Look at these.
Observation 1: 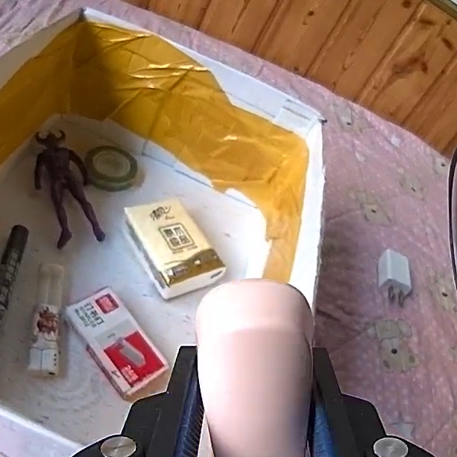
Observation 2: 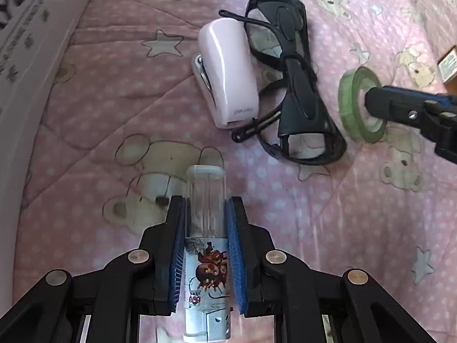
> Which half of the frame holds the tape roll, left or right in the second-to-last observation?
left
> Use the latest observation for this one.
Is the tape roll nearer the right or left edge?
right
